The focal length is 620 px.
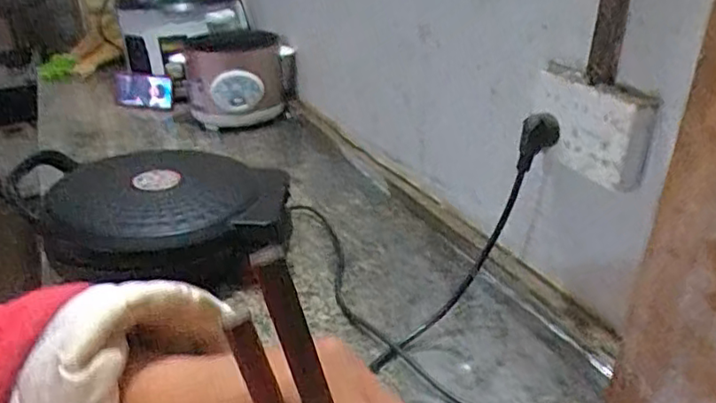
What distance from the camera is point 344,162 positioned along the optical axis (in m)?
0.994

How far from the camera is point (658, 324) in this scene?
0.457 meters

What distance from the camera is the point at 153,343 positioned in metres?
0.205

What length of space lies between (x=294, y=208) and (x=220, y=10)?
0.297 metres

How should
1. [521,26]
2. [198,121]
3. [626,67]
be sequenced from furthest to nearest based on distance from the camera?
[198,121] → [521,26] → [626,67]

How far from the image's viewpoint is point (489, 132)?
704mm

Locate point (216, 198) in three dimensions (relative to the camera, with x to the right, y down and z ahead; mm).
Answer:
(-166, -4, 731)

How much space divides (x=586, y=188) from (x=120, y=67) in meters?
0.814

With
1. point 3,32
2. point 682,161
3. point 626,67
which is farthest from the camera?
point 3,32

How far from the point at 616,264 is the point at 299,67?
604 mm

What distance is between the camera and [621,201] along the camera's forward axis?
1.778ft

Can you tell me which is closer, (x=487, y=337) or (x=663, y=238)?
(x=663, y=238)

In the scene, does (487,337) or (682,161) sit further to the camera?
(487,337)

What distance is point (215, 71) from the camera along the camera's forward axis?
97.5 centimetres

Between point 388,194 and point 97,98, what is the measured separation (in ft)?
1.715

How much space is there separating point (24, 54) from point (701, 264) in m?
1.210

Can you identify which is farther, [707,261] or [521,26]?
[521,26]

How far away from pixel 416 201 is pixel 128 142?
0.507m

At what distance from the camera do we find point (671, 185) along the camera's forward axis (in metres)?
0.428

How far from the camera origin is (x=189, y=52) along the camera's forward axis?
3.042 ft

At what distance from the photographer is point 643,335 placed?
0.472 meters

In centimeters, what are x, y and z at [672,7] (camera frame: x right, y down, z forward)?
(23.5, -14.5, 46.7)

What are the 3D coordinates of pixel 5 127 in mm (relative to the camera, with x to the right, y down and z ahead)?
(-828, -174, 1467)
